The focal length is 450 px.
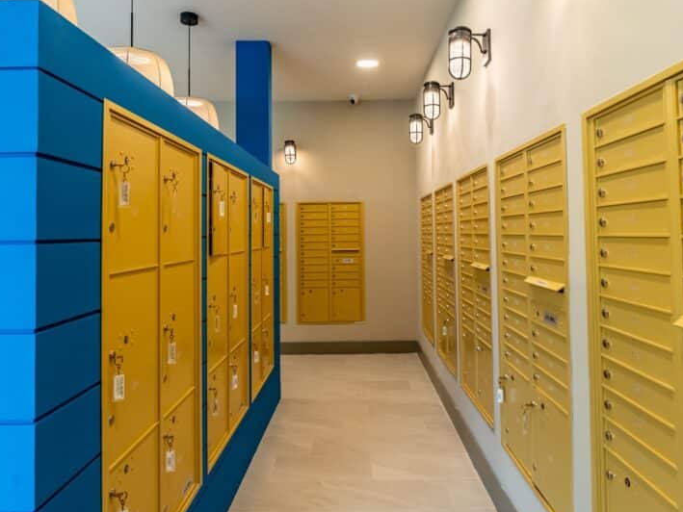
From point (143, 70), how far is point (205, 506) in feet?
6.38

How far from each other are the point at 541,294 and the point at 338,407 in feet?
7.84

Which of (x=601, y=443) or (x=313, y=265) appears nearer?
(x=601, y=443)

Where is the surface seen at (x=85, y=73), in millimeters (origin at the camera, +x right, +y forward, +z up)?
(-576, 1035, 413)

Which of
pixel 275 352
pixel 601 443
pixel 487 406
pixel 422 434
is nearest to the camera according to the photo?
pixel 601 443

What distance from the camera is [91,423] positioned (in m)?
1.06

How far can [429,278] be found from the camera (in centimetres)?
434

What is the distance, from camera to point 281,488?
2479mm

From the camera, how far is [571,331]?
1416 millimetres

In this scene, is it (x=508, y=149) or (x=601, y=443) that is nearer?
(x=601, y=443)

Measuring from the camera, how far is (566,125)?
1.42 m

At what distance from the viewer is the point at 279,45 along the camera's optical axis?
3609 millimetres

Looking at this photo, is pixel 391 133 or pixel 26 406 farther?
pixel 391 133

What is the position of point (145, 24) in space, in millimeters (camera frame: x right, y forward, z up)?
(-1393, 3254, 1660)

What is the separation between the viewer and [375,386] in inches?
163

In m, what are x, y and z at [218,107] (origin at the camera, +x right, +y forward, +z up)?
(-1.47, 5.43, 1.79)

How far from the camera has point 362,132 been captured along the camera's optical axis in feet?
17.2

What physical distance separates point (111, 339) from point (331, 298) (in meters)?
4.16

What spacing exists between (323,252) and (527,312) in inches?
143

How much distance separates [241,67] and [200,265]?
2.24 meters

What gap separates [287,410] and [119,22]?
3.14m

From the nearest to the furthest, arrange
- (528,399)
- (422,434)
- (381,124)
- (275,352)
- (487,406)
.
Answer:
(528,399)
(487,406)
(422,434)
(275,352)
(381,124)

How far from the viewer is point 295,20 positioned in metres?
3.17
